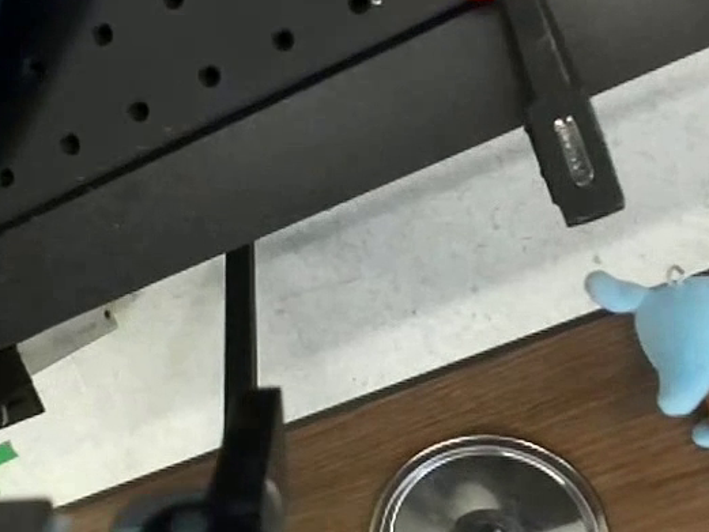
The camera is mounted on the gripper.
Between the spot at pixel (x=636, y=474) and the spot at pixel (x=685, y=134), the lens is nearest to the spot at pixel (x=636, y=474).
Between the spot at pixel (x=300, y=373) and the spot at pixel (x=607, y=407), the lens is nearest to the spot at pixel (x=607, y=407).
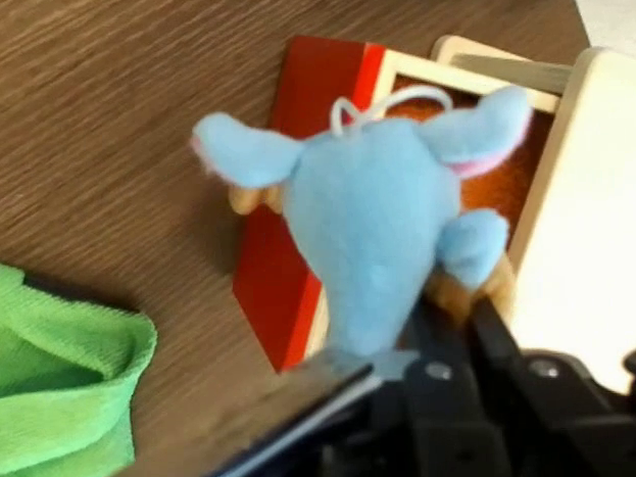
Between the spot at pixel (x=16, y=450) and the fluffy toy at pixel (x=377, y=197), the lens is nearest to the fluffy toy at pixel (x=377, y=197).
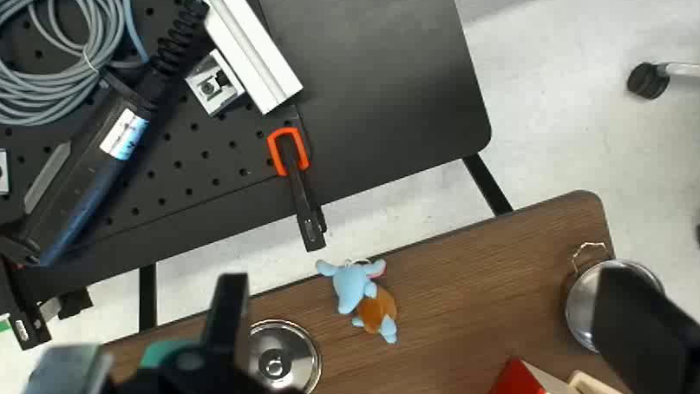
Between the toy at pixel (x=354, y=285) and the spot at pixel (x=649, y=249), the lens is nearest to the toy at pixel (x=354, y=285).
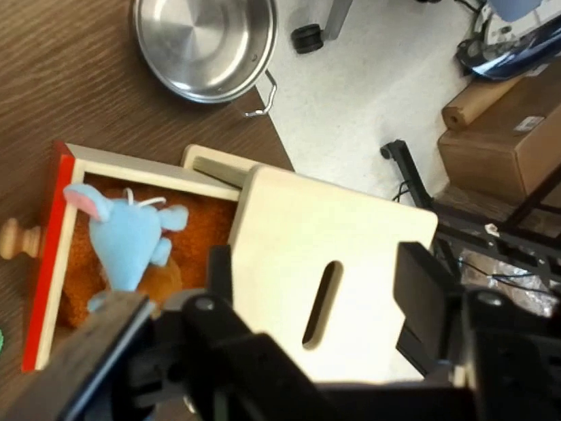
Between the toy at pixel (x=125, y=238) and the spot at pixel (x=330, y=242), the lens is nearest to the toy at pixel (x=125, y=238).
